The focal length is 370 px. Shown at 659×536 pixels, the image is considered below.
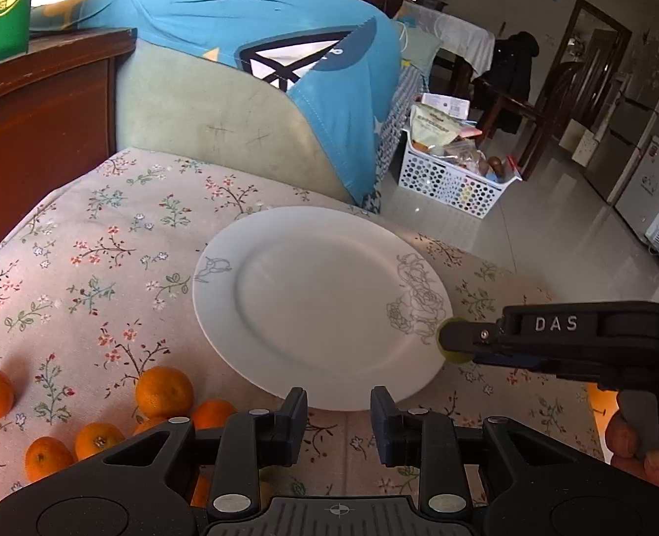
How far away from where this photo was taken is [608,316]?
0.114 meters

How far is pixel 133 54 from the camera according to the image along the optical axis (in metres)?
0.336

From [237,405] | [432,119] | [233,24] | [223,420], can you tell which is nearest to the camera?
[223,420]

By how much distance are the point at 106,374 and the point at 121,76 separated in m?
0.355

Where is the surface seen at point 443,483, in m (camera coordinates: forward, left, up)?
(0.062, -0.023, -0.043)

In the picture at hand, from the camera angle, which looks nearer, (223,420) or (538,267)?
(223,420)

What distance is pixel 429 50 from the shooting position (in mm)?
1525

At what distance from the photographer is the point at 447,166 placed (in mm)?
1153

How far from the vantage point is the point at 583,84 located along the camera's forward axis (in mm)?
3334

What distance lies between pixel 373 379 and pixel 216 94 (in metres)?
0.322

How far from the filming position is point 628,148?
2083 millimetres

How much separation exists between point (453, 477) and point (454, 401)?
0.651 feet

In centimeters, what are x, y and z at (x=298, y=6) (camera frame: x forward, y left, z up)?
(28.5, 3.0, 24.9)

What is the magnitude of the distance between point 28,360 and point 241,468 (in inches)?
8.73

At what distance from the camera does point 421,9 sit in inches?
71.55

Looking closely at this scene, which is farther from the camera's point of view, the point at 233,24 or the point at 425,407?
the point at 233,24

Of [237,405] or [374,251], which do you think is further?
[374,251]

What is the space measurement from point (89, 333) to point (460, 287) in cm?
32.1

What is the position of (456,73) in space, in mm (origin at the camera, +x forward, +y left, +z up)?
(2349, -915, 1466)

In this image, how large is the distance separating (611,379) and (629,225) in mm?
2910

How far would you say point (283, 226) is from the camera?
327mm

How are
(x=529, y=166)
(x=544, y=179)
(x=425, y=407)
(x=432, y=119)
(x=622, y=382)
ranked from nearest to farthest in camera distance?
(x=622, y=382) → (x=425, y=407) → (x=432, y=119) → (x=529, y=166) → (x=544, y=179)

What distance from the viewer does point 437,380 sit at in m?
0.256
